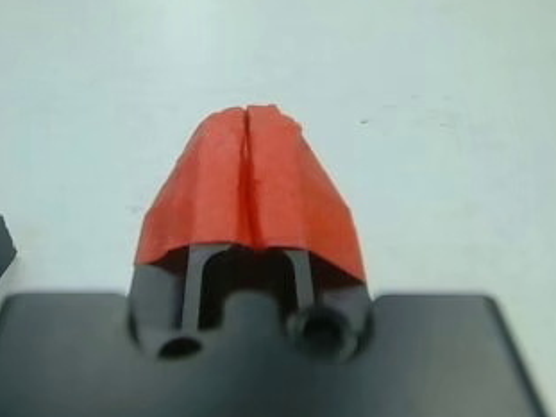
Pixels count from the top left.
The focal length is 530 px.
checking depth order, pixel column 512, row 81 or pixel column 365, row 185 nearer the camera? pixel column 365, row 185
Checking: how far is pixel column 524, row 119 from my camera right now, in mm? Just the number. 282
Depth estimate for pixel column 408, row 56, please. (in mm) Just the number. 345
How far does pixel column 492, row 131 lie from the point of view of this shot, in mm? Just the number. 271
